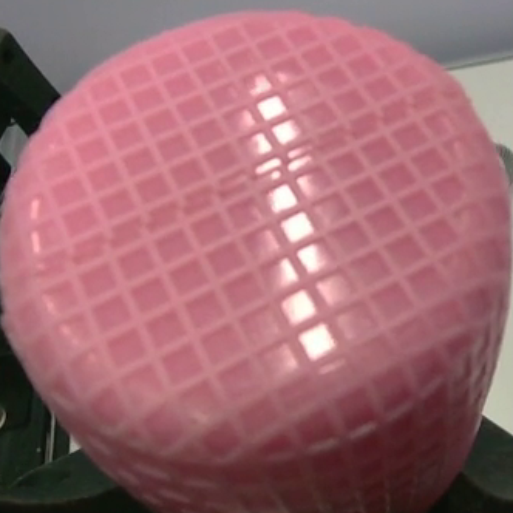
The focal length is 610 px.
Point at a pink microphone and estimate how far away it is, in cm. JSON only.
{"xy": [254, 231], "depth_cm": 6.0}
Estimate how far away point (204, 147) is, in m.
0.064
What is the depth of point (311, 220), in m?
0.061
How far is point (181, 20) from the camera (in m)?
0.650
